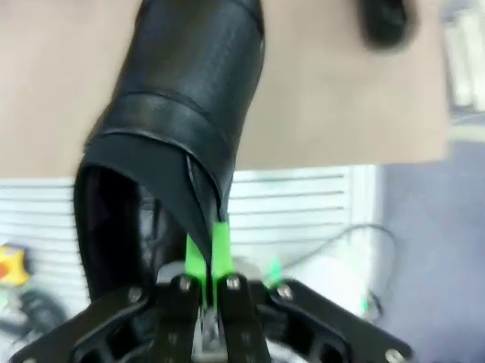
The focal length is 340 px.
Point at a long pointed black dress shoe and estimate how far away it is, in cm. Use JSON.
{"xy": [154, 175], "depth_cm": 12.9}
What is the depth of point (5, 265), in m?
0.63
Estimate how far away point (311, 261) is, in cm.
57.1
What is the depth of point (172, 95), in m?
0.14
